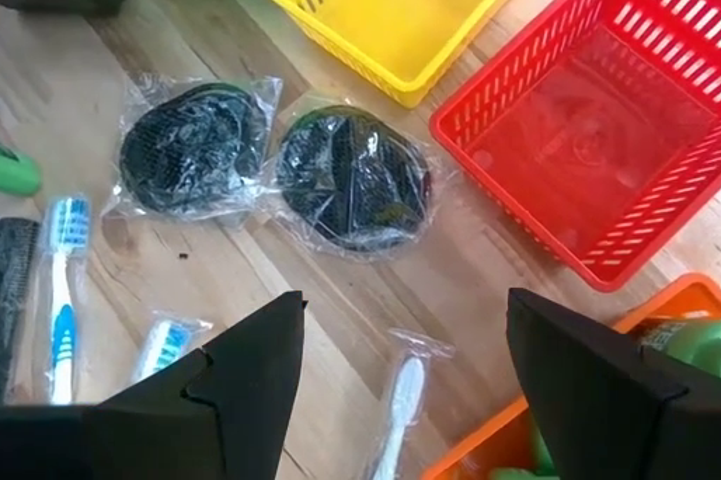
Operator: How far do I need to slide sideways to line up with the orange basket located at (699, 291)?
Robot: 131 mm right
Operator: distance left right from fingers to the bagged toothbrush located at (421, 348)?
Robot: 18 mm right
Operator: How big a vertical shift, in the gripper's own frame, aims the gripper at the bagged toothbrush located at (421, 348)?
Robot: 95 mm down
Operator: what's the forward distance to the bagged toothbrush located at (421, 348) from the fingertips along the gripper's pointing direction
Robot: About 117 mm
Operator: Determine if the end effector, advanced 35 mm along its pointing direction, would still be short of the orange basket located at (699, 291).
Robot: Yep
